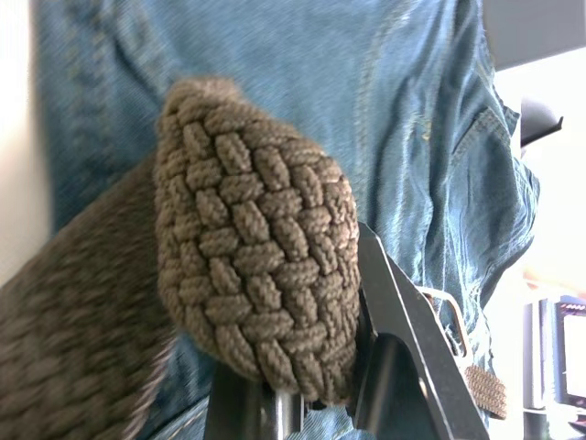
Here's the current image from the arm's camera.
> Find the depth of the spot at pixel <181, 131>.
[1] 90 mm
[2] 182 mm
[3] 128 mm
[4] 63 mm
[4]
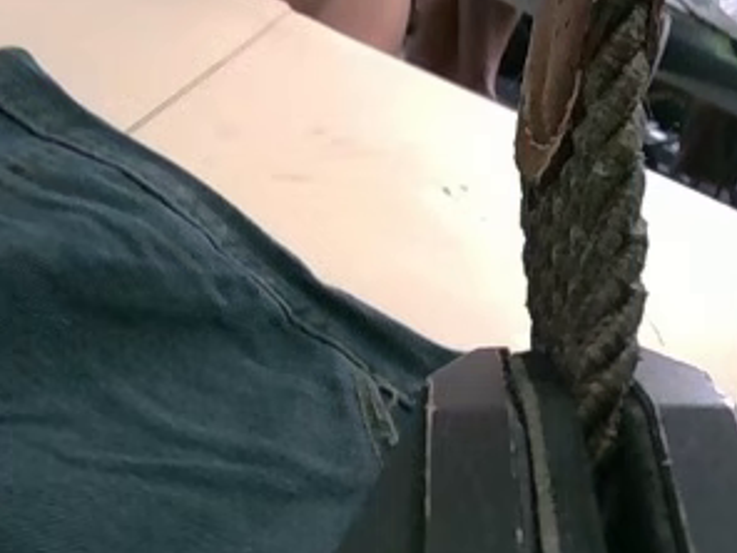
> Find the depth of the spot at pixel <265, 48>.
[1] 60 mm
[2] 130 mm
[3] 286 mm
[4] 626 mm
[4]
